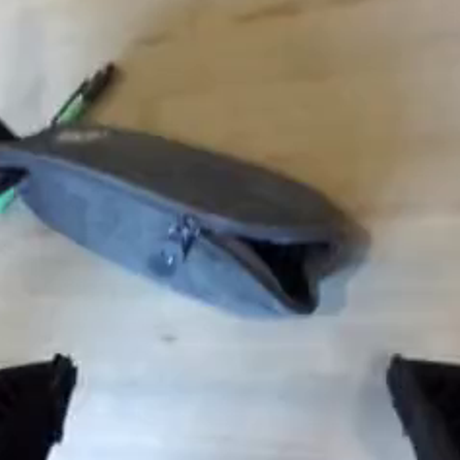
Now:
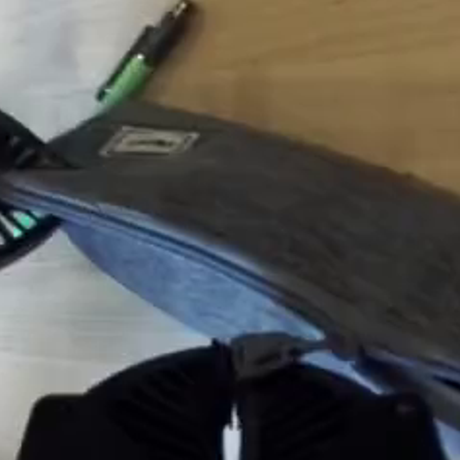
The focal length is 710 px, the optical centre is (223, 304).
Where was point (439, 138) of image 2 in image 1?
[257, 135]
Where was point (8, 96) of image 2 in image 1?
out of view
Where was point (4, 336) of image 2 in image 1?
out of view
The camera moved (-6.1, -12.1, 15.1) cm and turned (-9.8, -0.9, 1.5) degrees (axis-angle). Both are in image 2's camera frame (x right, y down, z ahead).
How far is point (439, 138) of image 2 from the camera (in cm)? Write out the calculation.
Same point in image 1: (257, 135)
Lens distortion: small
Corrected for the turn = (257, 135) rotated by (9.8, 0.9, -1.5) degrees = (264, -1)
Shift in x = 264 − 439 = -175 px
Pixels from centre = 264 − 223 = 41 px
Depth = (focal length × move right − pixels from centre × move ahead) ÷ shift = (710 × (-6.1) − 41 × 15.1) ÷ (-175) = (-4331 − 619.1) ÷ (-175) = -4950.1 ÷ (-175) = 28.3 cm
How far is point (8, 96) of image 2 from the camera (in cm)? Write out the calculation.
Same point in image 1: out of view, so can't triangulate
Depth ≈ 37.9 cm
